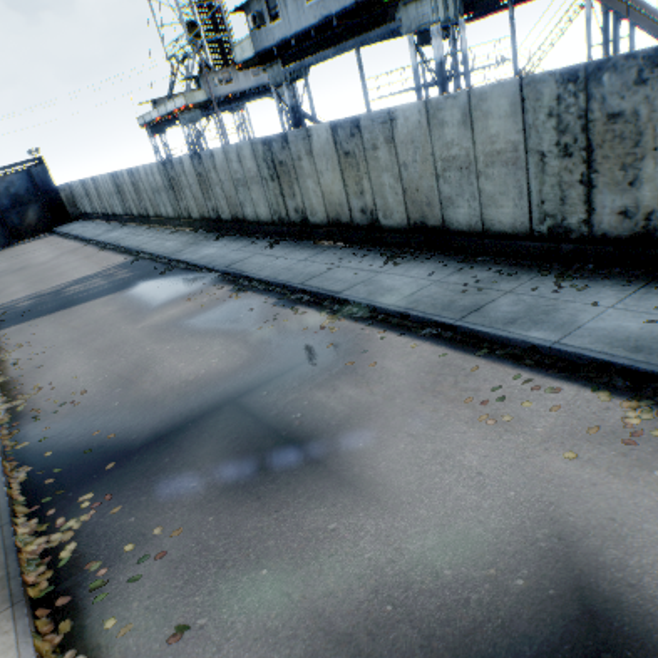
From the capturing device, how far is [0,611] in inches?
218

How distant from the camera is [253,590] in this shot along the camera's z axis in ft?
17.4

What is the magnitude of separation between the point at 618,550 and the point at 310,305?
912 centimetres

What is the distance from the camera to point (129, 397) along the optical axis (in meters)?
10.6

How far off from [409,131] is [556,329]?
655 cm

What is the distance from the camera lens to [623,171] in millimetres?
9425

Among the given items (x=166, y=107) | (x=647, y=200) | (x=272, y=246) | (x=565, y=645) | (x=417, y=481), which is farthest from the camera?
(x=166, y=107)

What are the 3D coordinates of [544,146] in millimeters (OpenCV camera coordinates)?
(3921, -3291, 10391)

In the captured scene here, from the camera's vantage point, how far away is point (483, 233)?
12.4 m

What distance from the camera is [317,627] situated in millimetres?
4736

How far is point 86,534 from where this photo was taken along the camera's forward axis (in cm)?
678

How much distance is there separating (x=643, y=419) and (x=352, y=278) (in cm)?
804

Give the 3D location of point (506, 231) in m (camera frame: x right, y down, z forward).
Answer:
(3.73, -2.01, 11.81)

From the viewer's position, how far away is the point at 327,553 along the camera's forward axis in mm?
5552

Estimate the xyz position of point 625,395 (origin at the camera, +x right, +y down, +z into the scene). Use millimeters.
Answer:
(3729, 873, 6924)

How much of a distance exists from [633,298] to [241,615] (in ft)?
25.0

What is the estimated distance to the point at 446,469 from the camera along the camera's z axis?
20.9ft

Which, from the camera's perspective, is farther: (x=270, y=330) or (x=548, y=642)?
(x=270, y=330)

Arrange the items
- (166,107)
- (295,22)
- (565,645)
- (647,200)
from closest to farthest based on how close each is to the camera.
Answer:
(565,645), (647,200), (295,22), (166,107)

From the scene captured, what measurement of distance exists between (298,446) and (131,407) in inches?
168

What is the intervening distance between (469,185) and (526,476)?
308 inches

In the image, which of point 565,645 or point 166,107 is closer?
point 565,645
